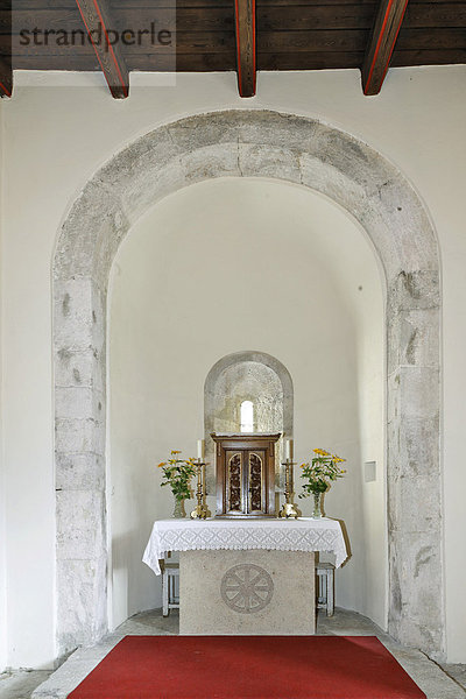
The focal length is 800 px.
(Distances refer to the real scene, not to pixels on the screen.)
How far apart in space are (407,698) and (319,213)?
4.48 meters

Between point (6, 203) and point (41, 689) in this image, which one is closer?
point (41, 689)

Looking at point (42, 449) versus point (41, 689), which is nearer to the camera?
point (41, 689)

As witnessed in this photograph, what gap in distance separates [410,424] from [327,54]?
2955mm

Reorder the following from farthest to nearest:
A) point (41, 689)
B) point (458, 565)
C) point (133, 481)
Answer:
point (133, 481) → point (458, 565) → point (41, 689)

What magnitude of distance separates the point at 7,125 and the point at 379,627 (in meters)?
5.15

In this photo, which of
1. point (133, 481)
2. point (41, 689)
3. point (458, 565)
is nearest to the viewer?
point (41, 689)

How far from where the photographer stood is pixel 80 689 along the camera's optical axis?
16.1ft

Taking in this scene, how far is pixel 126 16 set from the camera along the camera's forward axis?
5.74 m

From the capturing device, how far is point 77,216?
632 cm

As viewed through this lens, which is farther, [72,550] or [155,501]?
[155,501]

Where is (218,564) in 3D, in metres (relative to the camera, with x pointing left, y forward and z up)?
(0.12, 6.43, -1.73)

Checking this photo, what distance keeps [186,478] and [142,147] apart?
303 cm

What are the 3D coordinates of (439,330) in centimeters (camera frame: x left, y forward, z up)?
(-159, 614, 15)

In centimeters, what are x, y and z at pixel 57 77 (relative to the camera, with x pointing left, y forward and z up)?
(142, 647, 220)

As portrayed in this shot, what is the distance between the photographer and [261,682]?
507 centimetres

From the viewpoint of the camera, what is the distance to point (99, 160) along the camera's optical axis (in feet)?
20.9

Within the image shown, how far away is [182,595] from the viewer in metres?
6.41

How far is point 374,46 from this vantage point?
575 centimetres

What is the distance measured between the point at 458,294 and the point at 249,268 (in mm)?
2894

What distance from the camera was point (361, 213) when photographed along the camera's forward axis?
6746mm

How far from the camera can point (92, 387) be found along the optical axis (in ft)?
20.4

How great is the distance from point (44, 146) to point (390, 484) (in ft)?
12.7
